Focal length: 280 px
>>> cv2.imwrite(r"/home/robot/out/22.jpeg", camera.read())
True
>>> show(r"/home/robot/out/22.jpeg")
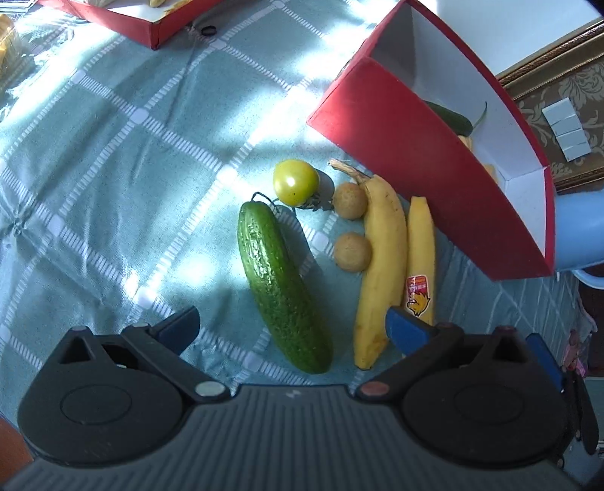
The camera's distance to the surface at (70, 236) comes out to 6.1 inches.
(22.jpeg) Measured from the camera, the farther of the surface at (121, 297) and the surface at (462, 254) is the surface at (462, 254).
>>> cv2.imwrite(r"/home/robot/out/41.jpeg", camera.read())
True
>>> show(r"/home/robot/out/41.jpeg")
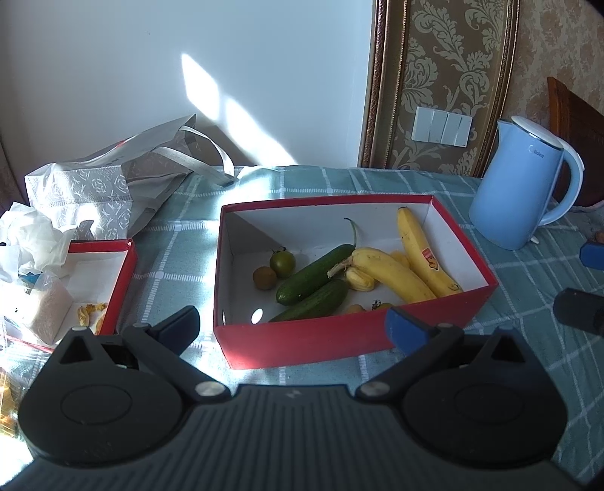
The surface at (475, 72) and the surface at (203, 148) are 28.2 inches apart.
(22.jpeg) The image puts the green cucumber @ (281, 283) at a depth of 6.7 inches.
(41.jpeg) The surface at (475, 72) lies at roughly 19.5 inches from the camera.
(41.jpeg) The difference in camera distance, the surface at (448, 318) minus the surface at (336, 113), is -15.7 inches.
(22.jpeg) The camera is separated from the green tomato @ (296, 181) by 7.5 inches.
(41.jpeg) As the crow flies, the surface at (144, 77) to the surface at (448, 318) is 31.9 inches.
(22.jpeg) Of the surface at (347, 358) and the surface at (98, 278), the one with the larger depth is the surface at (347, 358).
